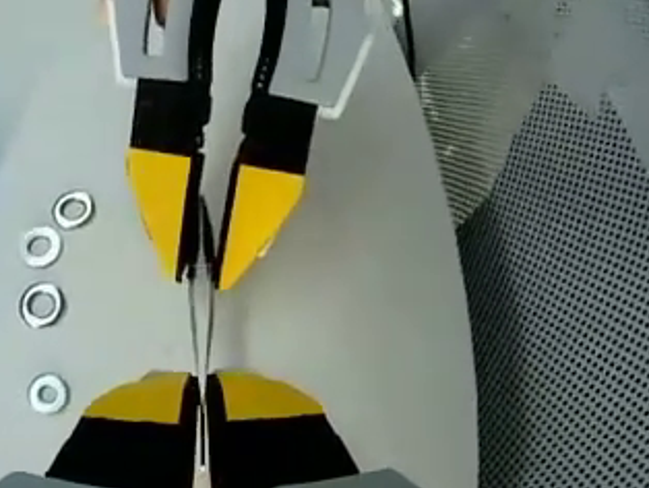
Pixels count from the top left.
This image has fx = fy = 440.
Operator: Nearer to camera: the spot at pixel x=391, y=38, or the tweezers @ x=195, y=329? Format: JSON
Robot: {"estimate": "tweezers @ x=195, y=329"}
